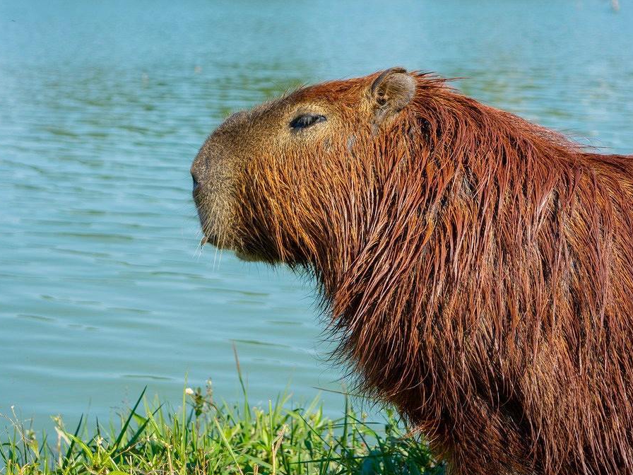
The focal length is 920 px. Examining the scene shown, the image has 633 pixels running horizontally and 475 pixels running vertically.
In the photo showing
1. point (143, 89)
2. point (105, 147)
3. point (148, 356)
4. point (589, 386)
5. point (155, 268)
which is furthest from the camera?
point (143, 89)

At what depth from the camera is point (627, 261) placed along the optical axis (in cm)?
234

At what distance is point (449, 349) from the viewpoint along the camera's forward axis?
2.36m

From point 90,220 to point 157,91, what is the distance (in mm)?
7831

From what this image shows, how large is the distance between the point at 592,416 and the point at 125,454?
1755 millimetres

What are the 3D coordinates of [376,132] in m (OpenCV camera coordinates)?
(0.17, -0.29, 2.59)

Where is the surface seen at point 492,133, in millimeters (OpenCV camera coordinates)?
(485, -288, 2539)

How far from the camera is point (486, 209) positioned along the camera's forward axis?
2.41 metres

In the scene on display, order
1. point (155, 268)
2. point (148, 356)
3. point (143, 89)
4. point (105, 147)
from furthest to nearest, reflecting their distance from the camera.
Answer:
point (143, 89), point (105, 147), point (155, 268), point (148, 356)

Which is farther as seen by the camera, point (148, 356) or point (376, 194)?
point (148, 356)

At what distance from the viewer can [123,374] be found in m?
5.42

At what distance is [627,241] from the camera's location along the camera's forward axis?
235 centimetres

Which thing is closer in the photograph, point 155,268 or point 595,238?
point 595,238

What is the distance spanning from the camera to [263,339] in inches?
235

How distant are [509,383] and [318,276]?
66 cm

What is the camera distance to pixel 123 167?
1014cm

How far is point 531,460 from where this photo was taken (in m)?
2.39

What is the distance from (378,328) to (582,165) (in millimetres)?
715

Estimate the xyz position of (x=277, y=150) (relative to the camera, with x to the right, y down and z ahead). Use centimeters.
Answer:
(-11, -25, 266)

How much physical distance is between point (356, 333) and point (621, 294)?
2.36 feet

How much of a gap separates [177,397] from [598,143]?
647cm

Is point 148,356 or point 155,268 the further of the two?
point 155,268

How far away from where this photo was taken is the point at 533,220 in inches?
94.3
